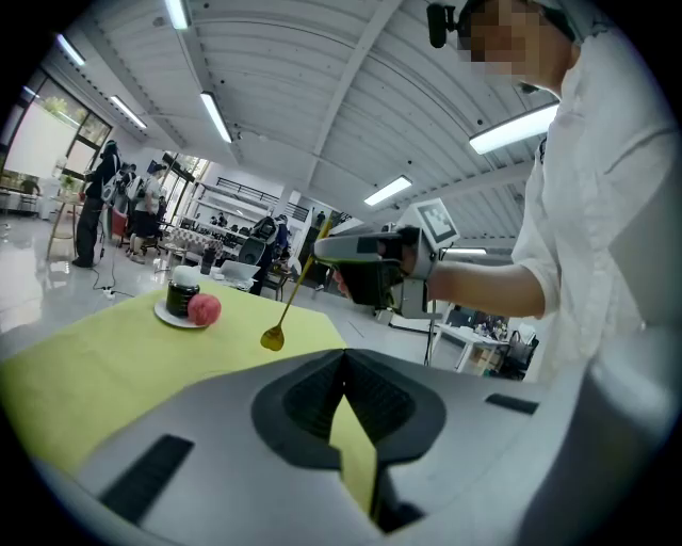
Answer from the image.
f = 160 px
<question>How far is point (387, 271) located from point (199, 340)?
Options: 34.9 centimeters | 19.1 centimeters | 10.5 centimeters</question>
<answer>34.9 centimeters</answer>
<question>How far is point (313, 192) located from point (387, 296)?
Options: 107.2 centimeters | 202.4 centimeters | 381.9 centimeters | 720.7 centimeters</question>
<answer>381.9 centimeters</answer>
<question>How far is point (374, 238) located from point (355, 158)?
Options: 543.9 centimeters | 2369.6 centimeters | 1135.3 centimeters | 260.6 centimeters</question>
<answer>260.6 centimeters</answer>
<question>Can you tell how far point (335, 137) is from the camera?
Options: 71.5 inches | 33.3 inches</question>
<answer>71.5 inches</answer>
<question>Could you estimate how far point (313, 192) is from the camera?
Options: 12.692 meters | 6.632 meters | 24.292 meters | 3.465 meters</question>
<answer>3.465 meters</answer>
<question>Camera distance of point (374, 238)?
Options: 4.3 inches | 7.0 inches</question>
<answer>7.0 inches</answer>
